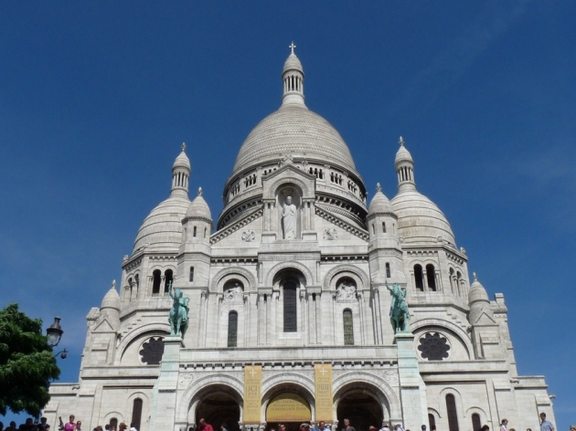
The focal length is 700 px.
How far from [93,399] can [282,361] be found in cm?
1343

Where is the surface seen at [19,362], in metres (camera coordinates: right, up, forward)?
(-10.93, -5.98, 28.39)

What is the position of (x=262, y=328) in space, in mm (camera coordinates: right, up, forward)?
(-1359, -6100, 37746)

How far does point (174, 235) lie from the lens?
51.5 metres

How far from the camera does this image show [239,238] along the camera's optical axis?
42.0 meters

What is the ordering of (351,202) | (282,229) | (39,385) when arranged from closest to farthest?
1. (39,385)
2. (282,229)
3. (351,202)

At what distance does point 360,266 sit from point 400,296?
19.7ft

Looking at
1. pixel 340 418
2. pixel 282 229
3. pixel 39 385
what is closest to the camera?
pixel 39 385

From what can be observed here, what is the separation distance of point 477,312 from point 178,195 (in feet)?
84.7

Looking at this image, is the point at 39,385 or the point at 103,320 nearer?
the point at 39,385

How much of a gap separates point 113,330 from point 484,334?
24102mm

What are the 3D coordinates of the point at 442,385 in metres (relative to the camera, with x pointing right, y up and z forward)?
(8.79, -9.73, 39.97)

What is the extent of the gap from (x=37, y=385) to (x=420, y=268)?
28.3m

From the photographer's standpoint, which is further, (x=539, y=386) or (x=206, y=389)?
(x=539, y=386)

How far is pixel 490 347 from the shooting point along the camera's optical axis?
43.8m

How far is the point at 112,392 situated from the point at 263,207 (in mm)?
13956

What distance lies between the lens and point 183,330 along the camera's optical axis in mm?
35119

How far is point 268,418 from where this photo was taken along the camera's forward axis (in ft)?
106

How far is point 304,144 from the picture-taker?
186 feet

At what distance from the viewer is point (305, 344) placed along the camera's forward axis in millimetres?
36987

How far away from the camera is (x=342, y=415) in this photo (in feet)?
119

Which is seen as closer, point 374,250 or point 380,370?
point 380,370

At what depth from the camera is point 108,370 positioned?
40.8m
